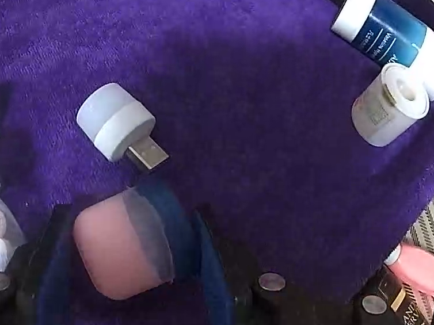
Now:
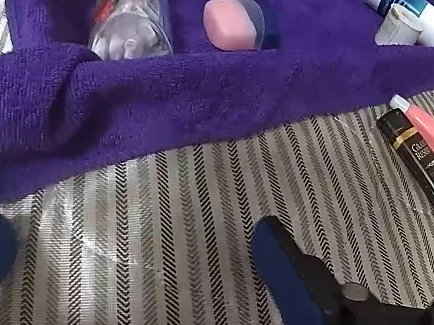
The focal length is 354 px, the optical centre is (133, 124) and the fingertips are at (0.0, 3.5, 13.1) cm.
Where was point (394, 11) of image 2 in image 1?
[385, 87]
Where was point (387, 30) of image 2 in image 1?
[374, 116]
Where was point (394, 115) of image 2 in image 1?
[383, 274]
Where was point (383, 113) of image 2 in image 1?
[370, 277]
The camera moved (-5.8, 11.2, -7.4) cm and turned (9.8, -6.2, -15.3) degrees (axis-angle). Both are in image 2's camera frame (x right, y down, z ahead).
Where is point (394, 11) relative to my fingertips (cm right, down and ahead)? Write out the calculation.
Match in image 1: (385, 87)
Lens distortion: too large to triangulate
Depth by eye: about 18.2 cm
Right of the camera: about 17.6 cm
Down from the camera: about -7.7 cm
From the fingertips = (right, down, depth) - fingertips = (17.6, -7.7, 18.2) - (0.0, 3.5, 13.1) = (17.6, -11.2, 5.1) cm
Is that point where the fingertips would close? no
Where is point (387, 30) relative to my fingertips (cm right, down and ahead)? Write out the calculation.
Match in image 1: (374, 116)
Lens distortion: too large to triangulate
Depth by eye: about 19.1 cm
Right of the camera: about 17.4 cm
Down from the camera: about -6.5 cm
From the fingertips = (right, down, depth) - fingertips = (17.4, -6.5, 19.1) - (0.0, 3.5, 13.1) = (17.4, -10.0, 6.0) cm
Is that point where the fingertips would close? no
